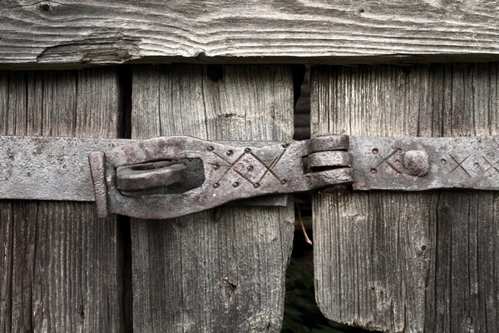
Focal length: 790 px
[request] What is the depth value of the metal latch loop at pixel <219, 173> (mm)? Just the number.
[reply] 604
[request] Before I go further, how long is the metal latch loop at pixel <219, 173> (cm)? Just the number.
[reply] 19.5
